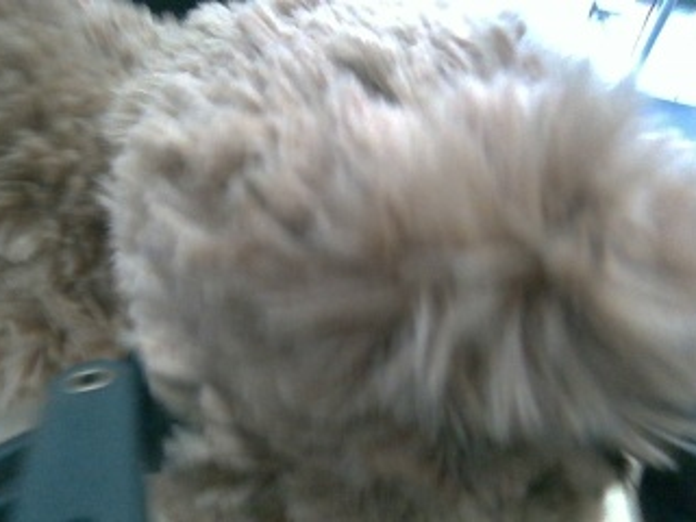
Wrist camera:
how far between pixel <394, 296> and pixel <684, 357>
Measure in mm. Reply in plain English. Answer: Straight line: 37 millimetres.
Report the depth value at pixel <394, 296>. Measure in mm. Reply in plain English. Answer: Around 64 millimetres.
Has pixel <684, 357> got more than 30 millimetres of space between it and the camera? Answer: Yes.
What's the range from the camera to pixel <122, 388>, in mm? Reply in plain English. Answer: 71 millimetres.
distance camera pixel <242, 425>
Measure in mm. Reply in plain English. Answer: About 69 millimetres.
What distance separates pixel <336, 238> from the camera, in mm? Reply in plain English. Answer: Depth: 65 millimetres.
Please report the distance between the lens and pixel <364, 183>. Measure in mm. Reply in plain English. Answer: I'd estimate 64 millimetres.
